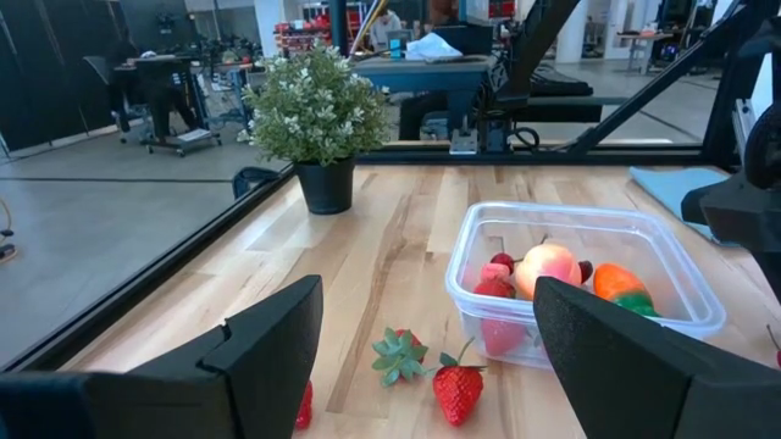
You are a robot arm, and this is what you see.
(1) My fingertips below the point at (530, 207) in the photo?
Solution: Yes.
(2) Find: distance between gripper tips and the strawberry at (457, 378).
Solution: 171 mm in a straight line.
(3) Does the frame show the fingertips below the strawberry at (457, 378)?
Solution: No.
